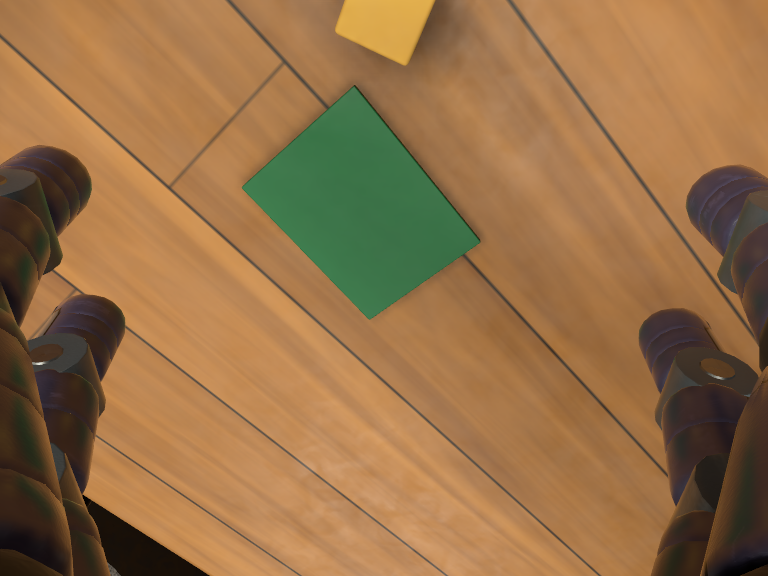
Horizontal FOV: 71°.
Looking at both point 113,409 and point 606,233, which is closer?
point 606,233

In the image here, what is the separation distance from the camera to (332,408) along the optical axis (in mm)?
537

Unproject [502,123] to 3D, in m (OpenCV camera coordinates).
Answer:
(0.087, -0.121, 0.400)

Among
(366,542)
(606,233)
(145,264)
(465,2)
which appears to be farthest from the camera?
(366,542)

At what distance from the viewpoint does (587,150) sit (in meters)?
0.406

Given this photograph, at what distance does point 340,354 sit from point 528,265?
18.8 centimetres

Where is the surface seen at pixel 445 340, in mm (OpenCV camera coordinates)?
(56, 48, 492)

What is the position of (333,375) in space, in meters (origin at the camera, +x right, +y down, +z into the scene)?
(-0.048, 0.084, 0.517)

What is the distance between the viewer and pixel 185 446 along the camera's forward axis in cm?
57.2

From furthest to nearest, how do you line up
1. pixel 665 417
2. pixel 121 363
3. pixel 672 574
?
pixel 121 363
pixel 665 417
pixel 672 574

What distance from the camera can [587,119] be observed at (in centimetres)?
39.5

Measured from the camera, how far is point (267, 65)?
38.9 cm

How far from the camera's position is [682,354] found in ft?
0.462

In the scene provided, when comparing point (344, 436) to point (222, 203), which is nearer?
point (222, 203)

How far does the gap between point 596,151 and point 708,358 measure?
11.88 inches

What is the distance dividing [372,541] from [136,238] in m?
0.424

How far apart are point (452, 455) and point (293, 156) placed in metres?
0.339

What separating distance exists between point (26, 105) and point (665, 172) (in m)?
0.488

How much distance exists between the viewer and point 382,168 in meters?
0.414

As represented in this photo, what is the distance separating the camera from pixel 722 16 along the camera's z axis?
0.360 m

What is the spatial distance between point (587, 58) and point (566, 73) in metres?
0.016

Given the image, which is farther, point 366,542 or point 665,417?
point 366,542

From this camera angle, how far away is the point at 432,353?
0.499m
